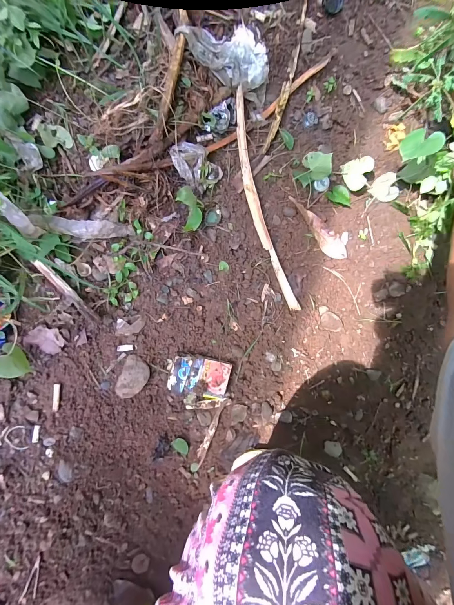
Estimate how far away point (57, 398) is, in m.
0.434
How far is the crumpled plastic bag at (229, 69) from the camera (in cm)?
42.5
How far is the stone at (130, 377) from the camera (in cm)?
44.8
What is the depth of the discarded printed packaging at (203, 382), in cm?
46.1
